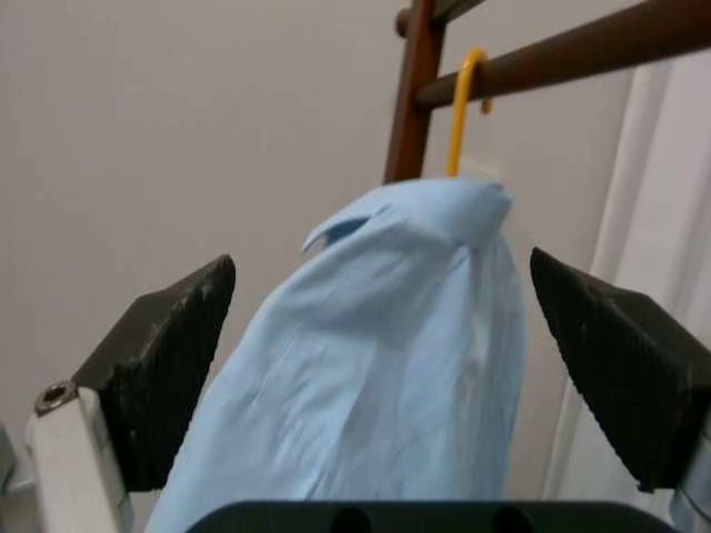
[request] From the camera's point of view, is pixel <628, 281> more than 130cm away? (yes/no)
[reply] No
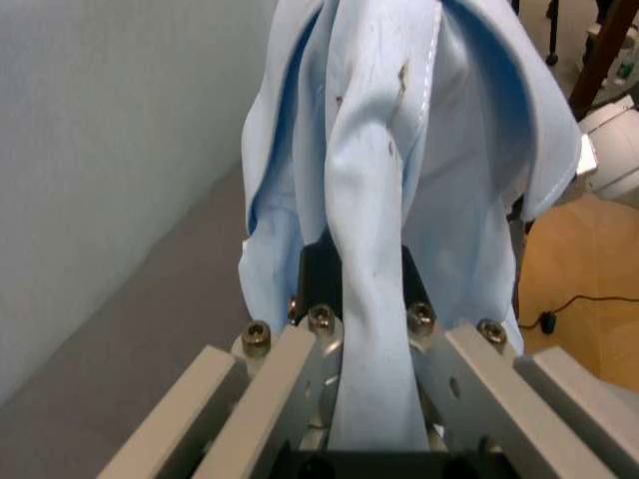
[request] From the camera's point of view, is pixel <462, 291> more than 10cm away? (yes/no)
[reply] Yes
